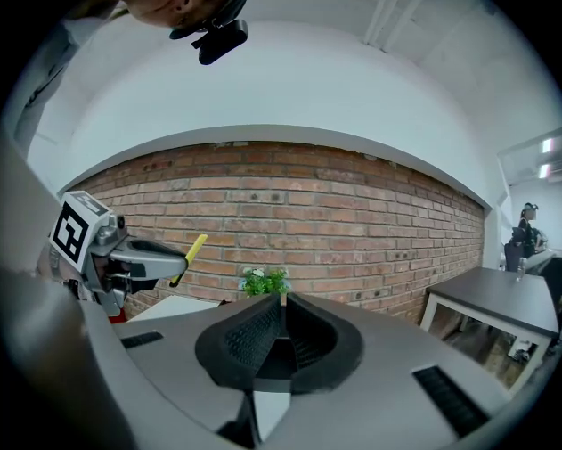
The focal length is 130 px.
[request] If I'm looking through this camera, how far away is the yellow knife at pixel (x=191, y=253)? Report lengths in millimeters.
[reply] 177 millimeters
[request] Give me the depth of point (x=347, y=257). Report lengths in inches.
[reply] 21.2 inches
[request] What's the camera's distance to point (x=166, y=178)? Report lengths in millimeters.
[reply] 542 millimeters
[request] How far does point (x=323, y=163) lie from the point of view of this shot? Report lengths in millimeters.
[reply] 557 millimeters
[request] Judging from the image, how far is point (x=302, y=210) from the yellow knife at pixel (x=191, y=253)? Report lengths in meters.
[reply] 0.440 meters
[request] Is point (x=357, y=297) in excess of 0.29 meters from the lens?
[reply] Yes
